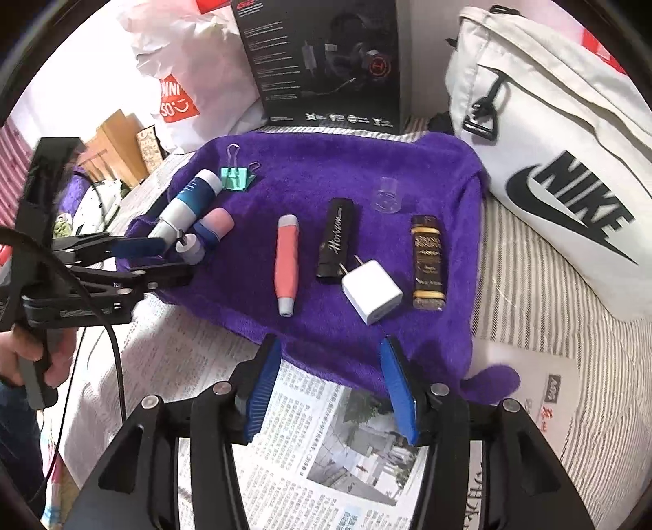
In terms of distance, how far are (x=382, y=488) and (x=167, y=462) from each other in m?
0.127

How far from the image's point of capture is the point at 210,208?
25.2cm

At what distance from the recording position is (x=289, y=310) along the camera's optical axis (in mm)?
170

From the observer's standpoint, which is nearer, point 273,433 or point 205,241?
point 273,433

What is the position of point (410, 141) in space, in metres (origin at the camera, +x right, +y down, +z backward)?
(0.101, -0.174, -0.276)

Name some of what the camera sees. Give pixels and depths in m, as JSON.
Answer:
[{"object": "white charger", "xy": [373, 292], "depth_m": 0.148}, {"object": "pink pen", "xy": [287, 263], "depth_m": 0.184}]

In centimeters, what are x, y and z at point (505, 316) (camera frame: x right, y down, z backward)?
(13.0, 2.9, -15.4)

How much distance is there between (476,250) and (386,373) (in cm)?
10.1

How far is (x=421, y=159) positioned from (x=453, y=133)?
0.117m

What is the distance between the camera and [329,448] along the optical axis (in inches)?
5.16

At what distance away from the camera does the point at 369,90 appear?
0.792 ft

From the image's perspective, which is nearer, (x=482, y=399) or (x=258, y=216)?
(x=482, y=399)

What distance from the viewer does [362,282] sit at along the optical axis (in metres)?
0.152

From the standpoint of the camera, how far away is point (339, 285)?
0.598 feet

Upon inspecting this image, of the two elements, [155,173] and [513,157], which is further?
[155,173]

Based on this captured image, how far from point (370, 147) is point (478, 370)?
0.217 metres

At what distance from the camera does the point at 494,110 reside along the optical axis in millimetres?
140

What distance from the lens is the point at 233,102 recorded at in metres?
0.286
